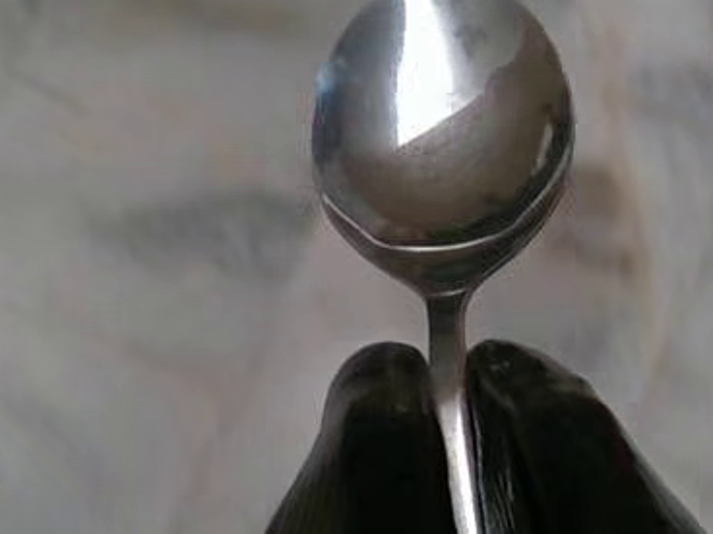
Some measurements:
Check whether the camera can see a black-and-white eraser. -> no
